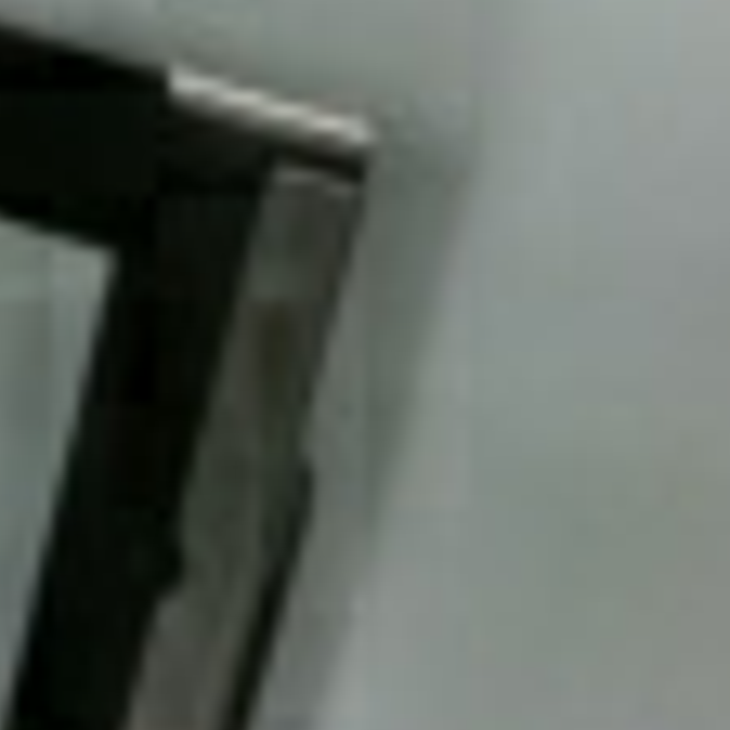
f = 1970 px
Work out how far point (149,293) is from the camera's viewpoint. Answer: About 10.0 inches
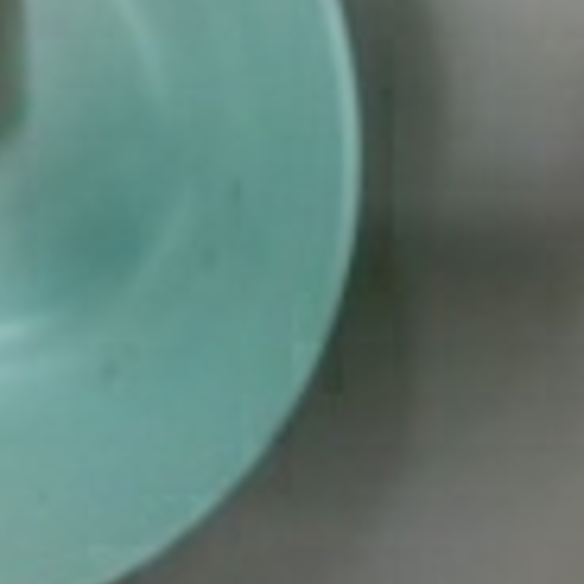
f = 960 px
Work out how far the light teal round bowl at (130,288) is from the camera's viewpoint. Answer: About 6.5 inches
